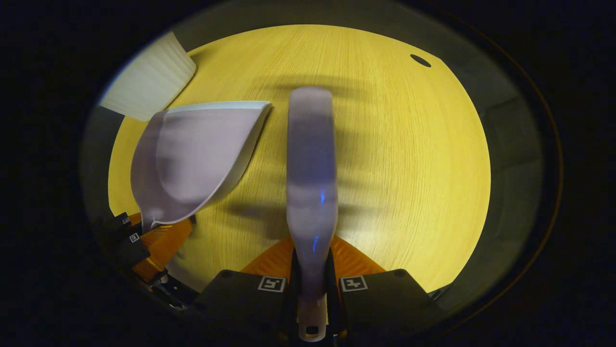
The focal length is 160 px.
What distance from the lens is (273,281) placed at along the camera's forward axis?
0.209 feet

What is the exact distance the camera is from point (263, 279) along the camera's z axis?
6.5 centimetres

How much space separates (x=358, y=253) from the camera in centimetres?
10.1

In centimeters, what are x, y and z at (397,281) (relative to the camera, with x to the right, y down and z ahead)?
(4.9, 6.5, 5.5)

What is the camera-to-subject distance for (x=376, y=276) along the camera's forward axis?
64 millimetres

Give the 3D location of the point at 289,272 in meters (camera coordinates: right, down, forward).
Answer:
(-0.012, 0.069, 0.080)

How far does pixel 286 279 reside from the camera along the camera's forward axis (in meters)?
0.067

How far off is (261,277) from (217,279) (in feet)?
0.087

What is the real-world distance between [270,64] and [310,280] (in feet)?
0.887

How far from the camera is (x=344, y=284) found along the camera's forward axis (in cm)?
6.1

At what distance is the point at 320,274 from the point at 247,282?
0.055m

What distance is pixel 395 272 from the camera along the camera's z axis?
6.3cm

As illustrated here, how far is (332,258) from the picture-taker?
9.6 centimetres

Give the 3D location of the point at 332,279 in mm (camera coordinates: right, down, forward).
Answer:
(14, 70, 73)

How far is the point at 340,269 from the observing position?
0.083 m
